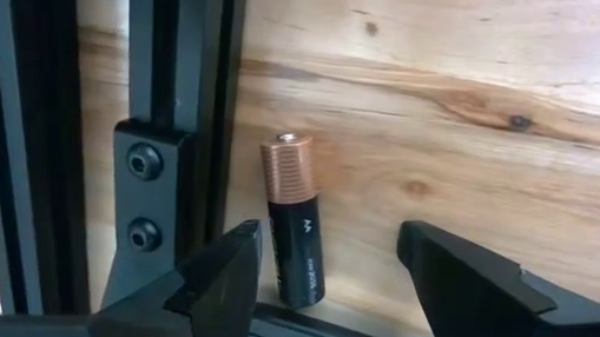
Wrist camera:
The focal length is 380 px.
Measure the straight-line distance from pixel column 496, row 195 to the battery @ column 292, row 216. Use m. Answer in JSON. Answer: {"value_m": 0.051}
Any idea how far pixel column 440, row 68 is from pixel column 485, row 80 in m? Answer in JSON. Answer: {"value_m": 0.010}
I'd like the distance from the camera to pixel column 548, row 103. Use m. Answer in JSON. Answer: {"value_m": 0.082}
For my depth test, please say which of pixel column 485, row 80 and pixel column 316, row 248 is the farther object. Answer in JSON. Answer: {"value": "pixel column 316, row 248"}
